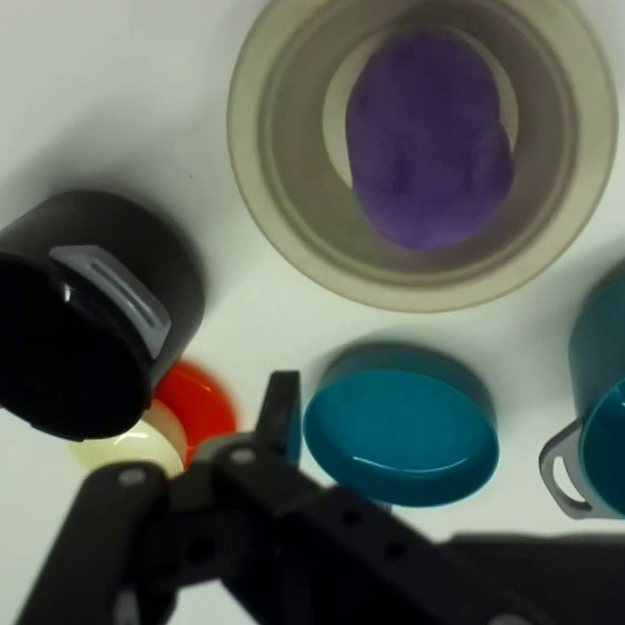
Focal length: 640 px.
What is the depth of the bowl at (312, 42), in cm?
26.6
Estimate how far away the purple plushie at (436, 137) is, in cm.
24.8
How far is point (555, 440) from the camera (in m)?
0.293
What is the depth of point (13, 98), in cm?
32.4
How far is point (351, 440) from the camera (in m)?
0.420
